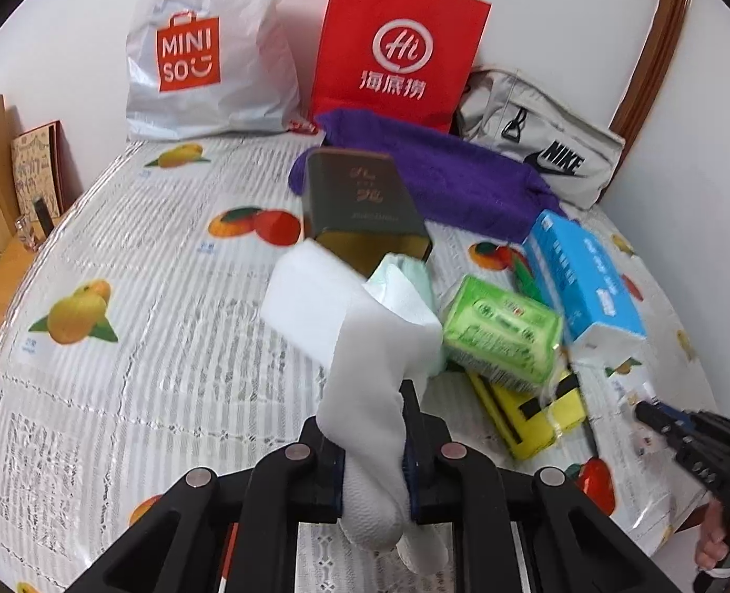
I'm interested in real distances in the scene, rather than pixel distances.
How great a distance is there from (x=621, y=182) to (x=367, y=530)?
36.23 inches

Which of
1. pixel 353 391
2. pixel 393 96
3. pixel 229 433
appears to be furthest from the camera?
pixel 393 96

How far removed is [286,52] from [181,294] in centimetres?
35.2

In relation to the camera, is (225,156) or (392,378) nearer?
(392,378)

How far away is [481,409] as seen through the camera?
0.643 feet

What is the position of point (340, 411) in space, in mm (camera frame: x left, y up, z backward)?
(7, -31, -84)

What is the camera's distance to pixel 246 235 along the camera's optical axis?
0.259 meters

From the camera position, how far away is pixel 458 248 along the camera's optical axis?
1.018 feet

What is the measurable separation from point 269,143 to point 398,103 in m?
0.203

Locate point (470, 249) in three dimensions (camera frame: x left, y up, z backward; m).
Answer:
(-0.107, 0.048, -0.314)

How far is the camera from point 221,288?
21.8 cm

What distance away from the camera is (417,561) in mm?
74

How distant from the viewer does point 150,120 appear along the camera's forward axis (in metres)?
0.323

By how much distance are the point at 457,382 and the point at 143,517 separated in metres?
0.196

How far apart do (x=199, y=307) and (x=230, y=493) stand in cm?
16.7

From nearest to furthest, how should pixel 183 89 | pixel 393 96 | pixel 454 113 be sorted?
pixel 183 89 → pixel 393 96 → pixel 454 113

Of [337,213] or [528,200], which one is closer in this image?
[337,213]

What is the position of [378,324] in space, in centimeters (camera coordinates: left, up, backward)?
(-0.4, -0.9, -10.2)

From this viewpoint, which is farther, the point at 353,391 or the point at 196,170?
the point at 196,170

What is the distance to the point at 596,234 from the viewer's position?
0.449 metres

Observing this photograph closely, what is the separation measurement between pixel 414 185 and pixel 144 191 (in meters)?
0.284

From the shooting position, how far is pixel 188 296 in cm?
20.6

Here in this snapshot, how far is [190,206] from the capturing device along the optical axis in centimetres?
27.0
